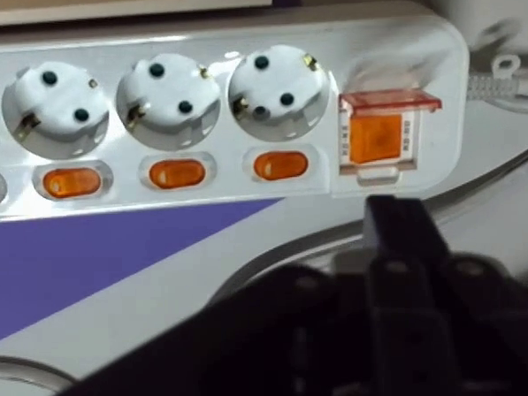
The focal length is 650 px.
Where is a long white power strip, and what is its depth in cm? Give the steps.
Location: (291, 102)
Endpoints: (81, 31), (95, 212)
Size in pixels = √((95 - 81)² + (212 - 31)²) = 182 px
Actual size ≈ 7.4 cm
Distance from the camera = focal length · actual size / size in pixels = 650 · 7.4 / 182 = 26.4 cm
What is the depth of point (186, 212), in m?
0.312
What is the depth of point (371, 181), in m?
0.274
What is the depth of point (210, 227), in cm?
31.8
